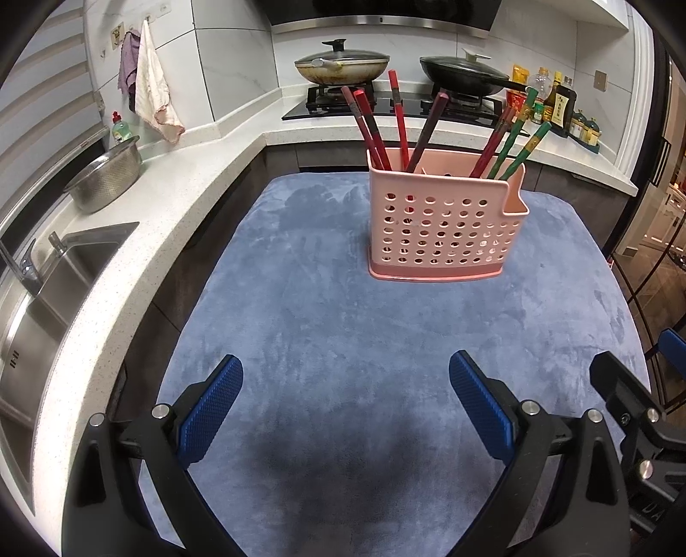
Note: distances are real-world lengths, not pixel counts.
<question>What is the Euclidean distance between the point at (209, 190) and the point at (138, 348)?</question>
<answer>roughly 29.5 cm</answer>
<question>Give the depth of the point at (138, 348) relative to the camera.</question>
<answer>Around 27.2 cm.</answer>
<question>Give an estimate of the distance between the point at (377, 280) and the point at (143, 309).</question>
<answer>About 31.5 cm.</answer>
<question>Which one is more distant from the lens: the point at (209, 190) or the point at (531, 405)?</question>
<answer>It would be the point at (209, 190).</answer>
